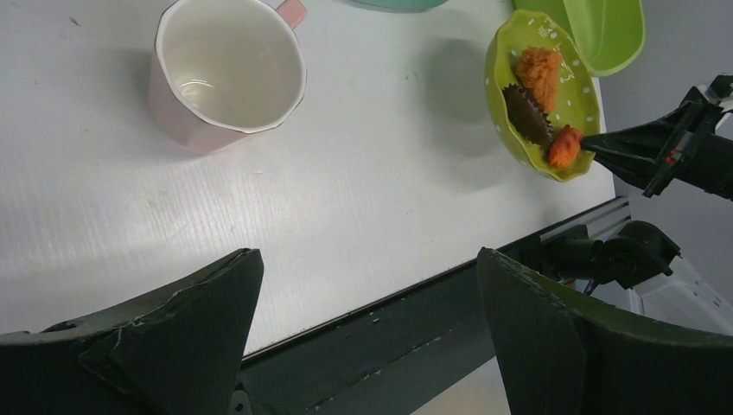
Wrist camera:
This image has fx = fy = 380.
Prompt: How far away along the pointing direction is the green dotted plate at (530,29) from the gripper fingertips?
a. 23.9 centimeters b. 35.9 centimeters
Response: b

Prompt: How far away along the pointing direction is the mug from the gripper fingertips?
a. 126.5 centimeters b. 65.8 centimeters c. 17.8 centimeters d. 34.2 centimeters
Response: c

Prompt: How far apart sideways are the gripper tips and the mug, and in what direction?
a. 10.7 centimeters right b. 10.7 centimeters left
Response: b

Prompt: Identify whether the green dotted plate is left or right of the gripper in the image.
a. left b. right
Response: b

